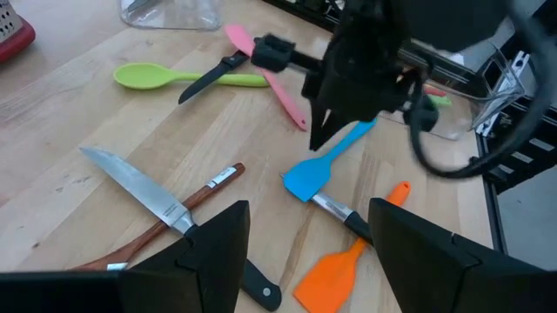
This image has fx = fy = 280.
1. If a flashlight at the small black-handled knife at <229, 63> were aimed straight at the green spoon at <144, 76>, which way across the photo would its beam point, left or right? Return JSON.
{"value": "left"}
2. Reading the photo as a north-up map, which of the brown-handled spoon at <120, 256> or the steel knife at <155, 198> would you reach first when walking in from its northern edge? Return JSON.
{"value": "the steel knife"}
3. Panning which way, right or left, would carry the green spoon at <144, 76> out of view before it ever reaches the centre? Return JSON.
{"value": "right"}
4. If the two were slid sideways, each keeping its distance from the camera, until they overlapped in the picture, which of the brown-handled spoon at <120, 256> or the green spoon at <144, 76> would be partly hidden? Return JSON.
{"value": "the green spoon"}
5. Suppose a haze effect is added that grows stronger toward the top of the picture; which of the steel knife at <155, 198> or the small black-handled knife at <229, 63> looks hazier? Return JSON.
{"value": "the small black-handled knife"}
